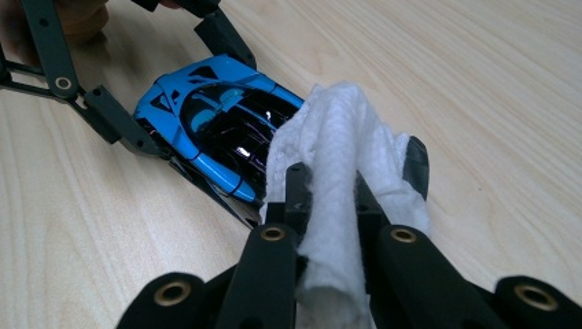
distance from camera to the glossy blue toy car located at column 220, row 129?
13.7 cm
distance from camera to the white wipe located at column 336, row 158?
8.3 cm
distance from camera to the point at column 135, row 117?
14.9 cm
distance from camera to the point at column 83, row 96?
12.4 cm
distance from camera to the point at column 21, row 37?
12.2 cm
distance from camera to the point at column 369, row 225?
7.4 cm
